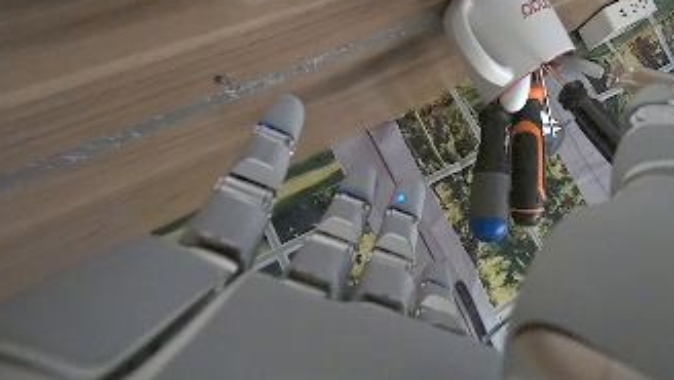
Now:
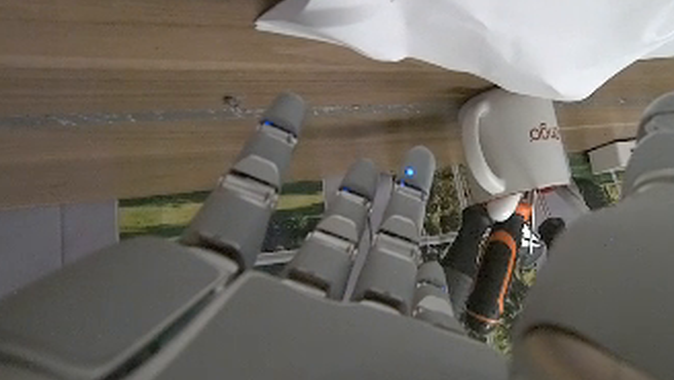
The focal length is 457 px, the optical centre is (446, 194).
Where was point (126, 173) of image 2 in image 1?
[149, 200]
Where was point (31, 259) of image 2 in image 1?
hidden
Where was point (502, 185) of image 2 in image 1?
[509, 73]
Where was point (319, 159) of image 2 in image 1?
[321, 126]
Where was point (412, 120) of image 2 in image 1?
[398, 48]
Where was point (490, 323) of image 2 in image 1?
[537, 213]
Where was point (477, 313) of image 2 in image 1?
[520, 207]
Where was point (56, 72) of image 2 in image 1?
[50, 101]
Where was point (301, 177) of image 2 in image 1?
[308, 153]
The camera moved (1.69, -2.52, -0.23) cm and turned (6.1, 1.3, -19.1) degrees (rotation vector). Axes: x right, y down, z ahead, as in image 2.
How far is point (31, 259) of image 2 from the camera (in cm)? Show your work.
Same point in image 1: hidden, so can't triangulate
Depth by eye ≈ 46.7 cm
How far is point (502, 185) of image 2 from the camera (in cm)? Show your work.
Same point in image 1: (509, 73)
Lens distortion: small, but non-square pixels can throw off triangulation
Depth by eye ≈ 38.4 cm
